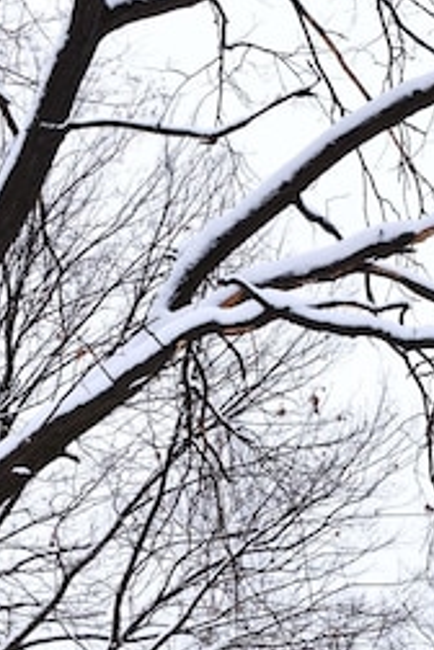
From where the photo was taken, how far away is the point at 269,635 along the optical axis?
20.2 ft

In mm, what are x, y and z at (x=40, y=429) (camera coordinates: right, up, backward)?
(-397, -237, -3028)

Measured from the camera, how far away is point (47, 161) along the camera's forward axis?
340 cm

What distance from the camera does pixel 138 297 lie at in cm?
665

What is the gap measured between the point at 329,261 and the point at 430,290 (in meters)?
0.39

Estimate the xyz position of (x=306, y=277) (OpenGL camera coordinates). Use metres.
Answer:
(0.22, 0.11, -3.25)

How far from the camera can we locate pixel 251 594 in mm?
6215

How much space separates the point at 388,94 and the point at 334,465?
358cm

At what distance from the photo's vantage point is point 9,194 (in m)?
3.38

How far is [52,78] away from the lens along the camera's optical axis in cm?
333

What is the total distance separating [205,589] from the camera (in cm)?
564

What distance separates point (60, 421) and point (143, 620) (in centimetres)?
265

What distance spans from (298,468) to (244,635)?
85cm

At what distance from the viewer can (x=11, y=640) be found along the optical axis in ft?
17.1

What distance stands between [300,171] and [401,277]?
0.45 meters

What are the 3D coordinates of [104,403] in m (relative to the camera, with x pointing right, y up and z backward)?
(-0.26, -0.19, -3.13)

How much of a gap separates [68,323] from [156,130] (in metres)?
3.43

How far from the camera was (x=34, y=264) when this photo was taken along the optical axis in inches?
280
